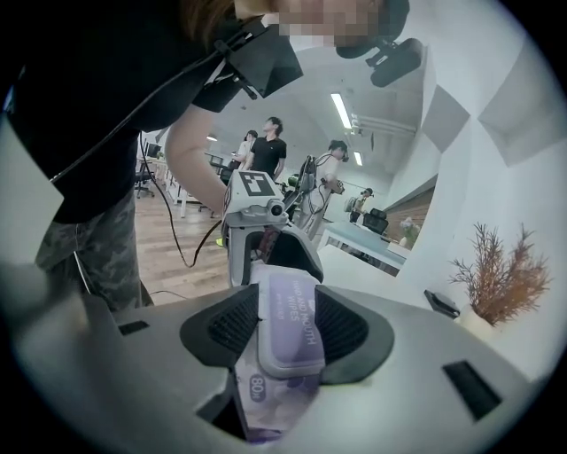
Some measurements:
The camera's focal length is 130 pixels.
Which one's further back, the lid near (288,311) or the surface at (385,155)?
The surface at (385,155)
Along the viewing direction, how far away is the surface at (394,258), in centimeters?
74.7 centimeters
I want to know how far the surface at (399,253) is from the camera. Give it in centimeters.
77.4 centimeters
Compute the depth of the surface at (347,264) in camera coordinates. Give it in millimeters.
374 millimeters
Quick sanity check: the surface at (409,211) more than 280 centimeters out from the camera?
No
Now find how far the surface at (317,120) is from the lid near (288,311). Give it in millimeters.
4464 millimeters
